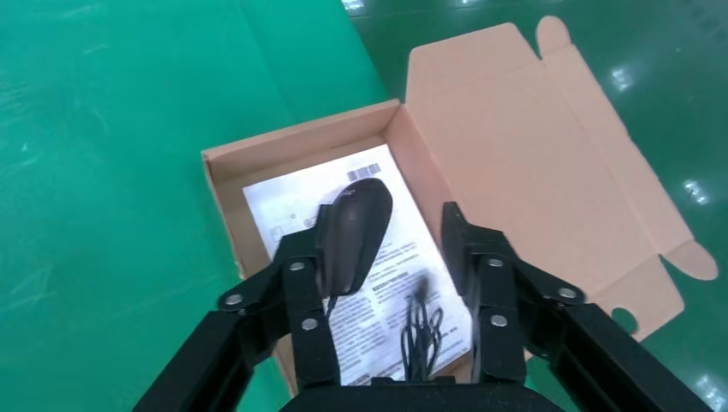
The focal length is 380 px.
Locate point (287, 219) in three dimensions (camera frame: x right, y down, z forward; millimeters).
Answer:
(-69, 8, 326)

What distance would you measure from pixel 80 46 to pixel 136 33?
0.05 meters

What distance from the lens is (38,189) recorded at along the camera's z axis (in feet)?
0.92

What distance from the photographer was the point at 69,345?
0.26 metres

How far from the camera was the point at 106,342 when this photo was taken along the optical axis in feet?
0.86

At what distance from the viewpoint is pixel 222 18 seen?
390 mm

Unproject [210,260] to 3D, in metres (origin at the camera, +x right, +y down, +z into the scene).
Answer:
(-0.127, 0.041, 0.305)

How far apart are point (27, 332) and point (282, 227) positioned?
185 millimetres

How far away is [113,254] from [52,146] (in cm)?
10.2

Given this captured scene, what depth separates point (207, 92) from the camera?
1.163 ft

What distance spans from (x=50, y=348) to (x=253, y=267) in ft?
0.47

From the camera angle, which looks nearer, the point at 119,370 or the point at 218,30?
the point at 119,370

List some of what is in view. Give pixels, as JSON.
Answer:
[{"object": "black mouse", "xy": [354, 232]}, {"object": "white printed sheet", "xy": [284, 201]}]

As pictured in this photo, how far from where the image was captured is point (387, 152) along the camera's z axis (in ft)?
1.22

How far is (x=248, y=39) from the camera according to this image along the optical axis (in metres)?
0.39

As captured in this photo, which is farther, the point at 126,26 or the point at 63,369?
the point at 126,26

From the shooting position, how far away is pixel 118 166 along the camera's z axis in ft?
1.00
